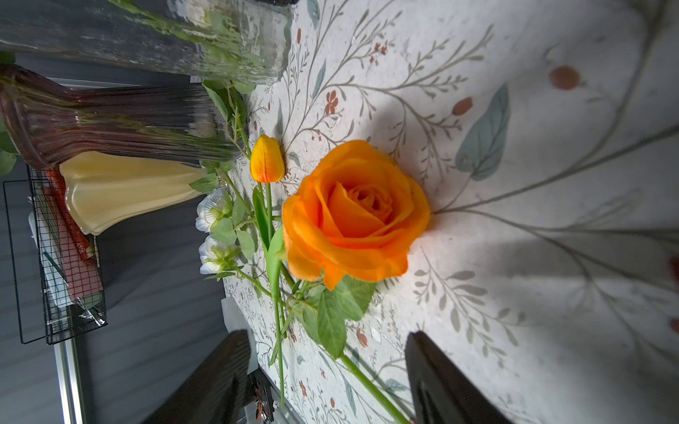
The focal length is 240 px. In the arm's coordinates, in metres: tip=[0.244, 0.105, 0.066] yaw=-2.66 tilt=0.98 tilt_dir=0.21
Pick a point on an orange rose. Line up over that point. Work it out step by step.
Orange rose: at (357, 211)
Spot straight below the gripper: (425, 291)
Gap right in the image ≈ -0.010 m
Gap up in the image ≈ 0.046 m
Image right, in the arm's axes = (cos(yaw), sin(yaw)) = (cos(-2.66), sin(-2.66)) = (-0.886, -0.463)
Image up, in the arm's axes = (-sin(yaw), cos(yaw)) = (0.463, -0.886)
Move = gap right × image right + gap up × image up = -0.010 × (-0.886, -0.463) + 0.046 × (0.463, -0.886) = (0.030, -0.036) m
Target = tip + move = (0.244, 0.105) + (0.030, -0.036) = (0.274, 0.069) m
Distance to move = √(0.030² + (-0.036)²) = 0.047 m
Lined up already (within 0.02 m)? 0.047 ≥ 0.02, so no
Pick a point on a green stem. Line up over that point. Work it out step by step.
Green stem: at (383, 399)
Spot straight below the gripper: (425, 291)
Gap right in the image ≈ -0.020 m
Gap up in the image ≈ -0.088 m
Image right, in the arm's axes = (cos(yaw), sin(yaw)) = (cos(-2.66), sin(-2.66)) = (-0.886, -0.463)
Image up, in the arm's axes = (-sin(yaw), cos(yaw)) = (0.463, -0.886)
Move = gap right × image right + gap up × image up = -0.020 × (-0.886, -0.463) + (-0.088) × (0.463, -0.886) = (-0.023, 0.087) m
Target = tip + move = (0.244, 0.105) + (-0.023, 0.087) = (0.221, 0.192) m
Distance to move = √((-0.023)² + 0.087²) = 0.090 m
Lined up already (within 0.02 m)? 0.090 ≥ 0.02, so no
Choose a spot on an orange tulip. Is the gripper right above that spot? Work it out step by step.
Orange tulip: at (267, 166)
Spot straight below the gripper: (425, 291)
Gap right in the image ≈ -0.162 m
Gap up in the image ≈ 0.052 m
Image right, in the arm's axes = (cos(yaw), sin(yaw)) = (cos(-2.66), sin(-2.66)) = (-0.886, -0.463)
Image up, in the arm's axes = (-sin(yaw), cos(yaw)) = (0.463, -0.886)
Move = gap right × image right + gap up × image up = -0.162 × (-0.886, -0.463) + 0.052 × (0.463, -0.886) = (0.168, 0.029) m
Target = tip + move = (0.244, 0.105) + (0.168, 0.029) = (0.412, 0.134) m
Distance to move = √(0.168² + 0.029²) = 0.170 m
Lined up (within 0.02 m)? 0.170 ≥ 0.02, so no
